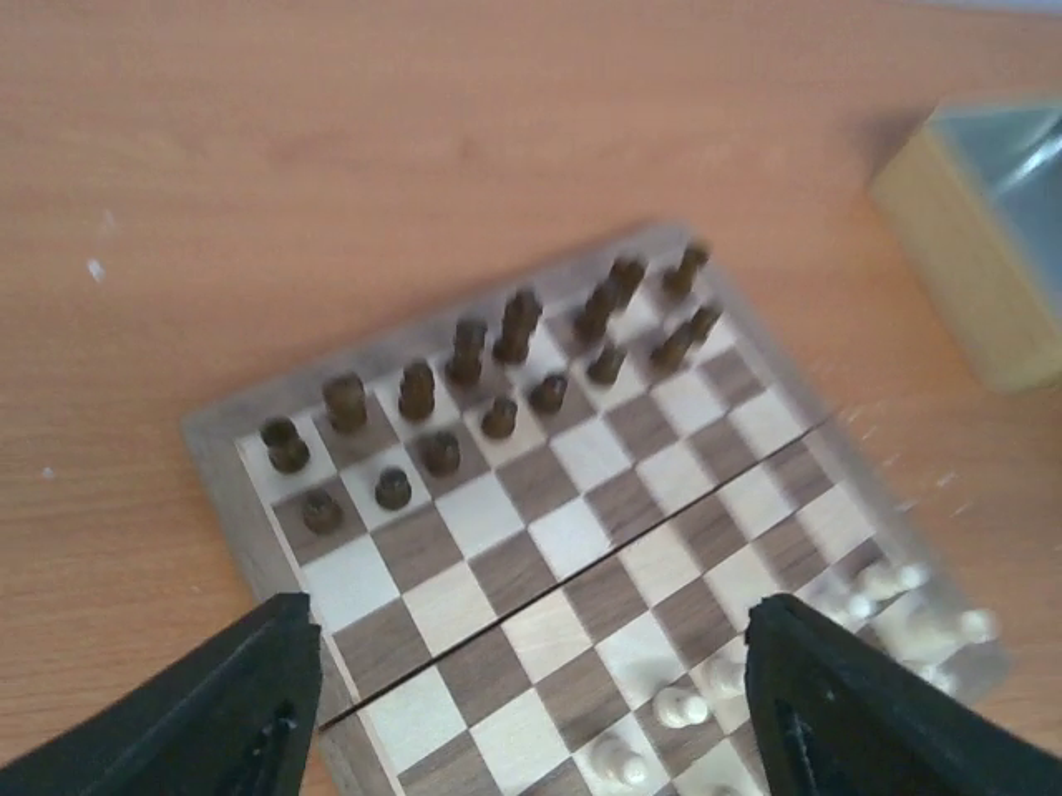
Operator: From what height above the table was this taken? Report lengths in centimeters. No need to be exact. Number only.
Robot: 31
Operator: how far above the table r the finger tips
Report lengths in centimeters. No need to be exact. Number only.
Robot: 21
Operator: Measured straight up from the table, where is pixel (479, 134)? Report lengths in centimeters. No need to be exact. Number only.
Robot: 0
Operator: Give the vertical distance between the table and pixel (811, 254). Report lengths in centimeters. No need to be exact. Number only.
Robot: 0
